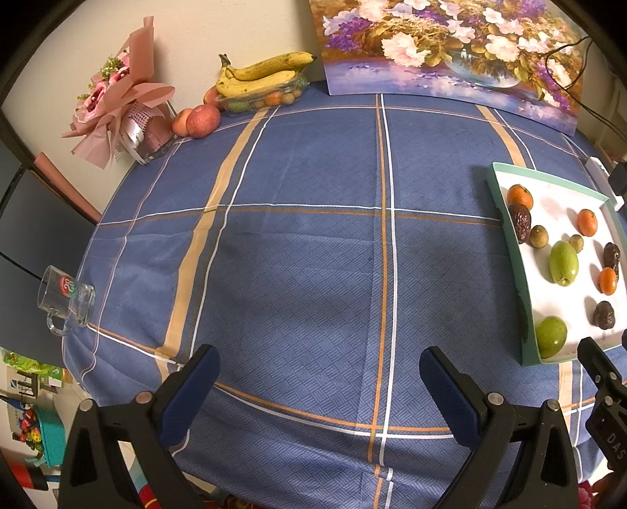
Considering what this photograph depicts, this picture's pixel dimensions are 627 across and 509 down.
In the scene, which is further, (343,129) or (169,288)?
(343,129)

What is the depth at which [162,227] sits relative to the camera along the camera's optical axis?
31.0 cm

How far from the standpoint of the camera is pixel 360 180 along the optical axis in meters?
0.264

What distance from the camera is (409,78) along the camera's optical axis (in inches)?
11.98

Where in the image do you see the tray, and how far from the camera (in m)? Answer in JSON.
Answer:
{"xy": [509, 235], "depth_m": 0.181}

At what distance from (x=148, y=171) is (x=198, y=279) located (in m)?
0.382

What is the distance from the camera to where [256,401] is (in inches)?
7.44

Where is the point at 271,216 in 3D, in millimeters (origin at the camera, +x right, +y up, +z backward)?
(-53, 68, -268)

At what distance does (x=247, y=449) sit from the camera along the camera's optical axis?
0.167m

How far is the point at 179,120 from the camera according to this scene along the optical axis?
0.384m

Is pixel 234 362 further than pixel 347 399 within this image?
Yes

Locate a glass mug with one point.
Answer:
(64, 297)

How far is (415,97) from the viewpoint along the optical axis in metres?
0.326

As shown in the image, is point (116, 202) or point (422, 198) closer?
point (422, 198)

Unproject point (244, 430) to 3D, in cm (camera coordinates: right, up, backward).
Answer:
(-6.4, -13.9, -17.5)

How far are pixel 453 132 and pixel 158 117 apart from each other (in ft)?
1.768

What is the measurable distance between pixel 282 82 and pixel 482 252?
425 millimetres

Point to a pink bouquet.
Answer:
(117,105)

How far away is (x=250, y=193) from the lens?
290 mm

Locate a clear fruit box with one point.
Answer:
(261, 100)

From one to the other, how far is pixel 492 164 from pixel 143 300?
0.473 meters
